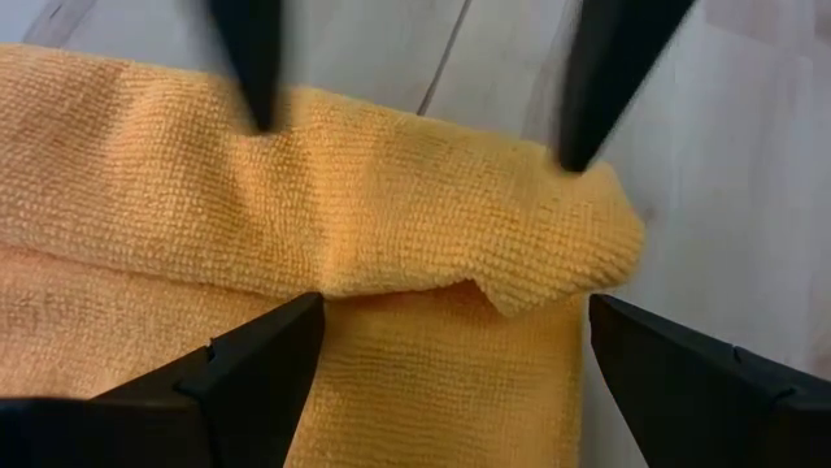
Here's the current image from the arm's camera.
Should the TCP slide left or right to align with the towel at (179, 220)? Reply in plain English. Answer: To bring the tool in line with the towel at (179, 220), nudge it left.
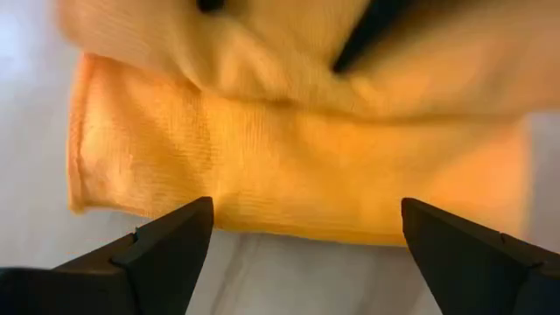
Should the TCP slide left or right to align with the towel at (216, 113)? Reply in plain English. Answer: To bring the tool in line with the towel at (216, 113), nudge it left.
